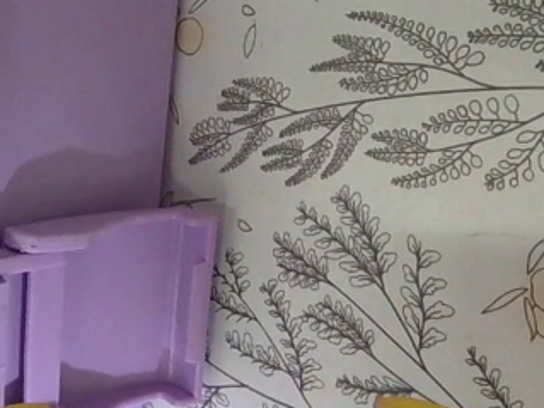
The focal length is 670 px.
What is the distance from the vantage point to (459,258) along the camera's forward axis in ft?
0.432

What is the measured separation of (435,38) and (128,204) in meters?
0.076

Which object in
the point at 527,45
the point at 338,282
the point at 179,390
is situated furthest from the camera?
the point at 179,390

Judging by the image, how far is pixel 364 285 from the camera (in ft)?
0.471

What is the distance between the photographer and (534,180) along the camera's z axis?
12.2 centimetres

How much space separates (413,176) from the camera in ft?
0.442

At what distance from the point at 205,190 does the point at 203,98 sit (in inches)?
0.90

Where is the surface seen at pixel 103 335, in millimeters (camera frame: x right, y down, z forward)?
(-37, 28, 143)

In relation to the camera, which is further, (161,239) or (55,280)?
(161,239)

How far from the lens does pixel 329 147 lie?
0.144 m

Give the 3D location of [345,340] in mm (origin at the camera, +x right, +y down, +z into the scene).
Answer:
(16, 30, 148)

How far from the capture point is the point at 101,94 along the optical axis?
0.457ft

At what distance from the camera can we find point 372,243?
141 millimetres

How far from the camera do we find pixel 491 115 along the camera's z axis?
0.409 ft

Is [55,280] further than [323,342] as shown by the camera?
No

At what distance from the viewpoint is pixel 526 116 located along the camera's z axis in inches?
4.79

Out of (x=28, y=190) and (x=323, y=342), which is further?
(x=323, y=342)

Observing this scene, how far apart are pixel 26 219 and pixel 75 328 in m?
0.026

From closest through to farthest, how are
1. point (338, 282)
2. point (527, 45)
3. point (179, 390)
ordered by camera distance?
point (527, 45) < point (338, 282) < point (179, 390)

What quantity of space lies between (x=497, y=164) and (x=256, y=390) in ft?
0.258

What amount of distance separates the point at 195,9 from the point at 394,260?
76 mm

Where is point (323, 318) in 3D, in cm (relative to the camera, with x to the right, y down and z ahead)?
(1.1, 2.5, 15.1)
